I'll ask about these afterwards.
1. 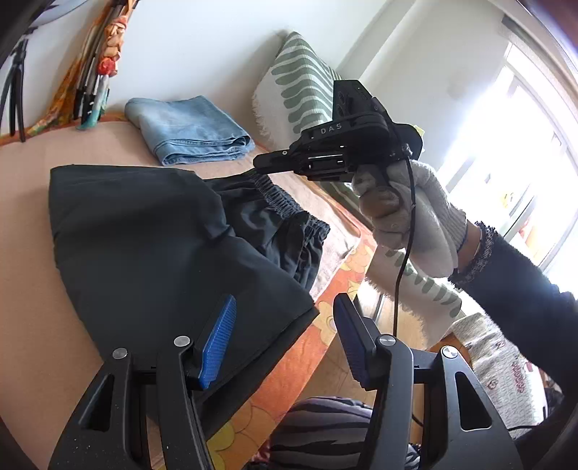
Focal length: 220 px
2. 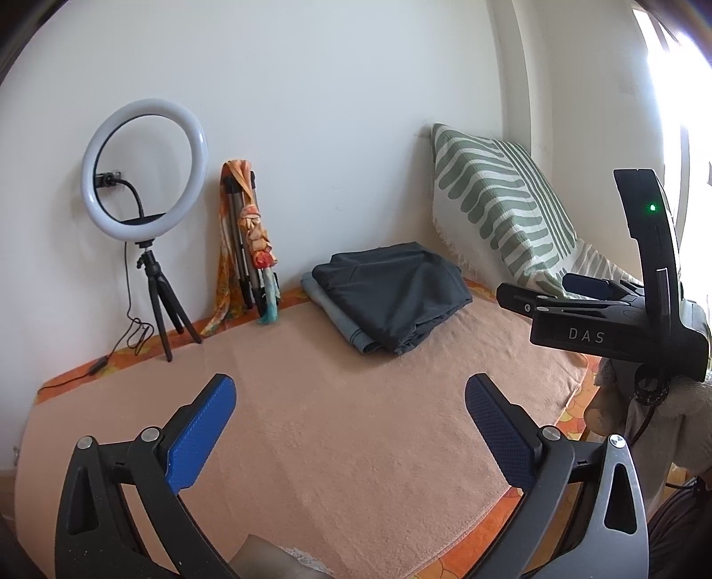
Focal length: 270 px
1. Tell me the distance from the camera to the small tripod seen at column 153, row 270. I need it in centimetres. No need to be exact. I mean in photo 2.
40
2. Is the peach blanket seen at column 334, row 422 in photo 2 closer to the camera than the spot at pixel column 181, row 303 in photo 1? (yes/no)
no
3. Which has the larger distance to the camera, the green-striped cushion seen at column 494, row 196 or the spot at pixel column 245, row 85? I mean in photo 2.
green-striped cushion seen at column 494, row 196
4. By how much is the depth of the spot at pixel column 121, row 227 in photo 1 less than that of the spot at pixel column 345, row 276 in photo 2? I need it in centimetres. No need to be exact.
39
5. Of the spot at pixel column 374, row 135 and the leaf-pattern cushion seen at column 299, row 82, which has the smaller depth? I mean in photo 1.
spot at pixel column 374, row 135
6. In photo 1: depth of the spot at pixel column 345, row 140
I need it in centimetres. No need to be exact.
19
